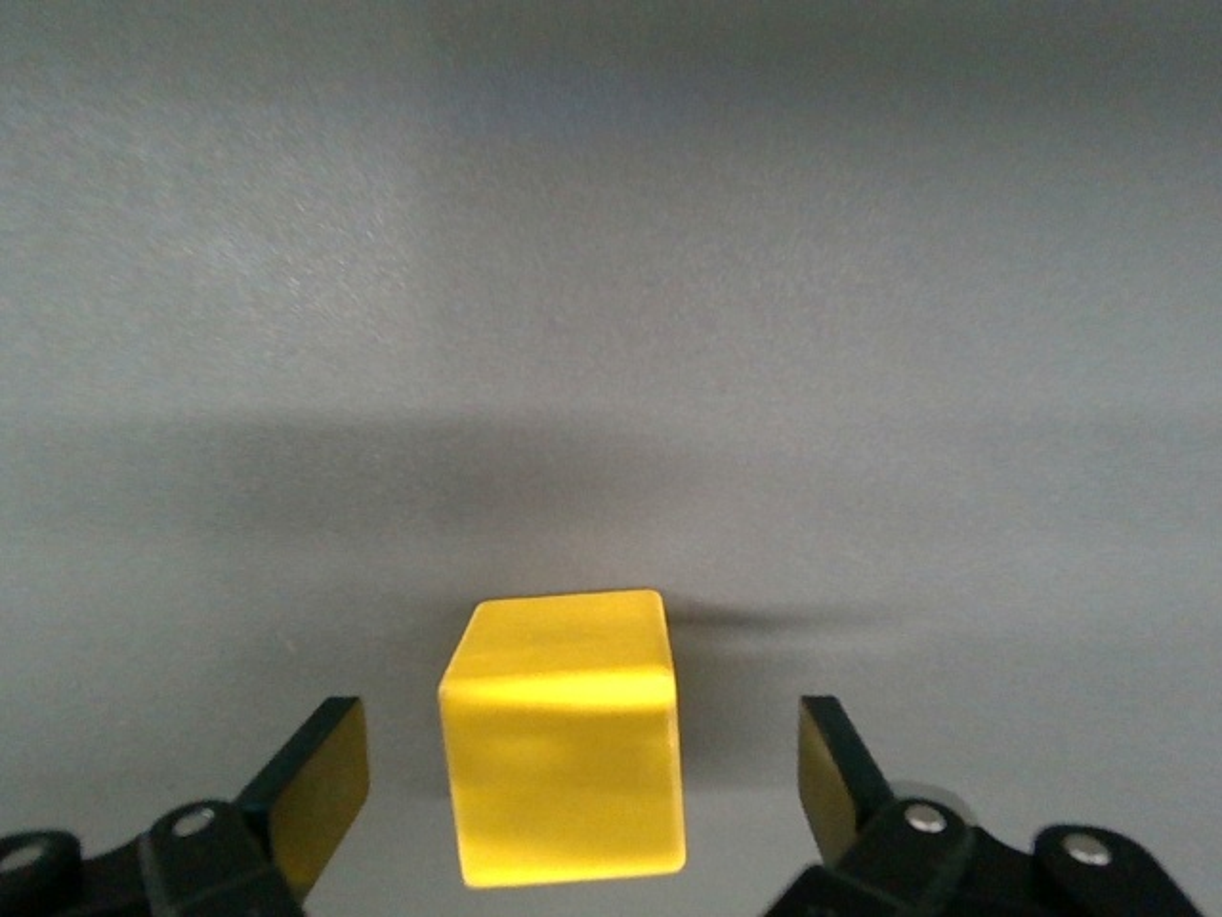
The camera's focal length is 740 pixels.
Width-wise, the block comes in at 5 cm.
